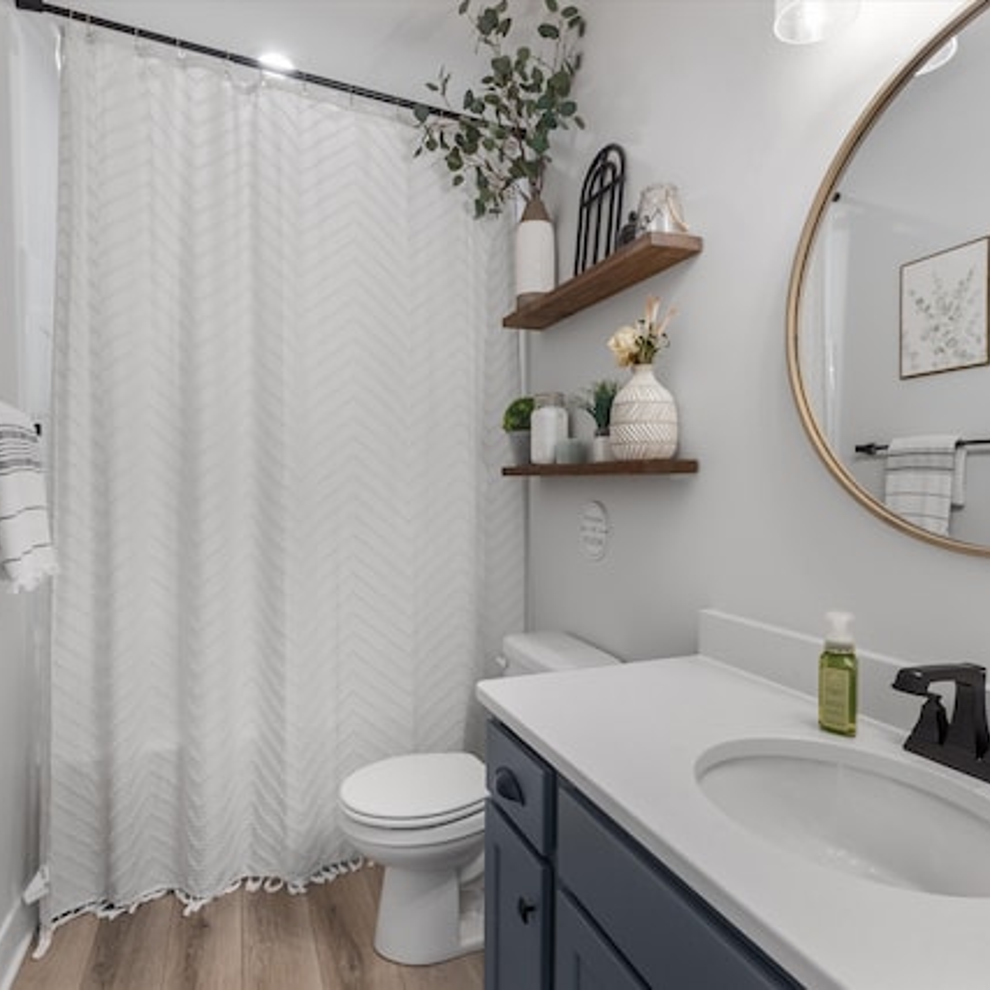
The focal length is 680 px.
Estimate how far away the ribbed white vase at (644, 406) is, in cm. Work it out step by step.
Edge pixels: (645, 364), (645, 460)
Physical span ≈ 20.9 cm
Span in pixels = 460 − 364 = 96 px
Distance = focal length × physical span / span in pixels = 680 × 20.9 / 96 = 148.0 cm
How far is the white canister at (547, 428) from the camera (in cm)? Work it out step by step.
Edge pixels: (549, 392), (549, 464)
Physical span ≈ 19.8 cm
Span in pixels = 464 − 392 = 72 px
Distance = focal length × physical span / span in pixels = 680 × 19.8 / 72 = 187.0 cm
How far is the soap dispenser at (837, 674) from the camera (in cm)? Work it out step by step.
Edge pixels: (837, 611), (837, 735)
Physical span ≈ 18.2 cm
Span in pixels = 735 − 611 = 124 px
Distance = focal length × physical span / span in pixels = 680 × 18.2 / 124 = 99.8 cm
